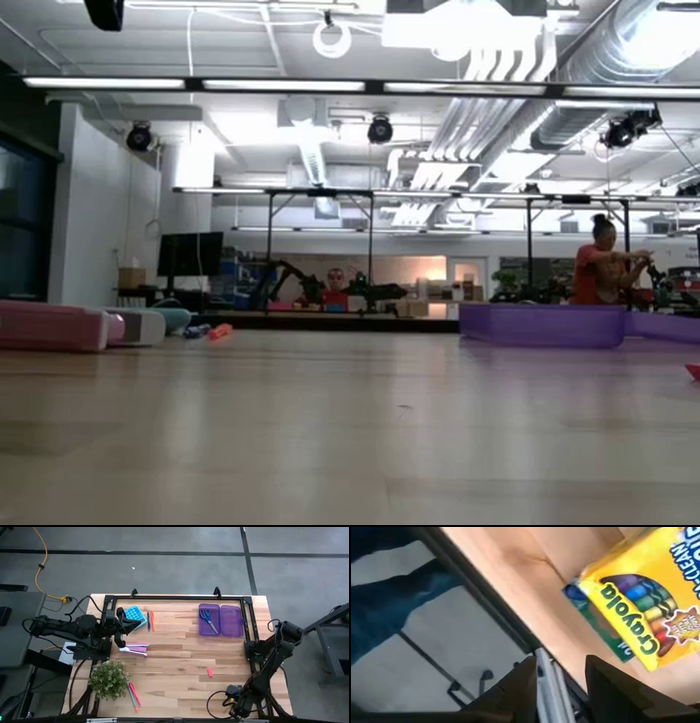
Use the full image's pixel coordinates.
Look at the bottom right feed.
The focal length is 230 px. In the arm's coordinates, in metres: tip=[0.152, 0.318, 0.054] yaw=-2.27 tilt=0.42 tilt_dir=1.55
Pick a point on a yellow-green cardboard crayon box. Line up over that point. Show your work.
Yellow-green cardboard crayon box: at (678, 590)
Spot straight below the gripper: (584, 608)
Error right in the picture ≈ 0.048 m
Error up in the picture ≈ 0.026 m
Picture right, in the arm's axes = (cos(yaw), sin(yaw)) = (cos(-2.27), sin(-2.27)) = (-0.644, -0.765)
Picture up, in the arm's axes = (-sin(yaw), cos(yaw)) = (0.765, -0.644)
Move = error right × picture right + error up × picture up = 0.048 × (-0.644, -0.765) + 0.026 × (0.765, -0.644) = (-0.011, -0.053) m
New position = tip + move = (0.152, 0.318) + (-0.011, -0.053) = (0.141, 0.265) m
Distance to move = √((-0.011)² + (-0.053)²) = 0.054 m
Lined up already (within 0.02 m)? 0.054 ≥ 0.02, so no
